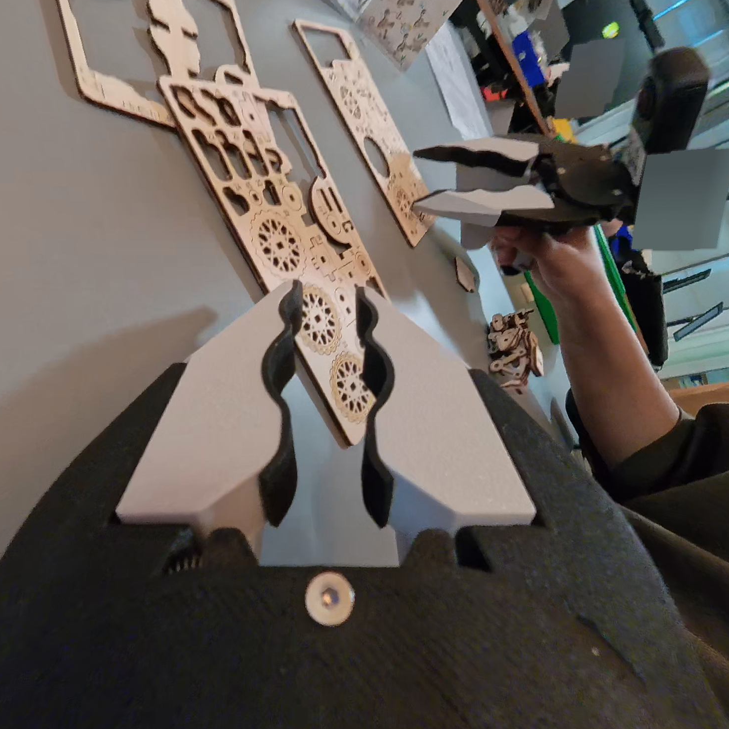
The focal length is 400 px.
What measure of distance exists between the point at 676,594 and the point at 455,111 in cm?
56.4

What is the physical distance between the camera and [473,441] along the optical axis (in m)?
0.080

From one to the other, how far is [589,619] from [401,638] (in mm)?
25

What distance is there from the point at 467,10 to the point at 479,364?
259.6 cm

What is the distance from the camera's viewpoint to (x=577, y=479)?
0.246ft

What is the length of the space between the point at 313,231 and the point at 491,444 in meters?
0.147

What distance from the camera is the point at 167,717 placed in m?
0.044

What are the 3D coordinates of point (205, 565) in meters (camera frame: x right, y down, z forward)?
(-0.024, 0.030, 0.062)

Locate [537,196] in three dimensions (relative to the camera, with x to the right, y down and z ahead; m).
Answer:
(0.131, -0.130, 0.303)

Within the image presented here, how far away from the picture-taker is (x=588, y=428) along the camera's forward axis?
485mm

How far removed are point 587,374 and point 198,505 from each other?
0.472 m

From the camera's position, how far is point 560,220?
293 mm

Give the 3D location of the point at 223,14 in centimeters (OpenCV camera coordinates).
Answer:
(-7.1, -17.7, 17.9)

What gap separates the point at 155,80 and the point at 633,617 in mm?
199

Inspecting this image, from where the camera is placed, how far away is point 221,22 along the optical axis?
0.177m

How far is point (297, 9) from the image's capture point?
0.800 feet

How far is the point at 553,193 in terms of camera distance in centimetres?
31.0

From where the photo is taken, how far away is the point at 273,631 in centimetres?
5.0
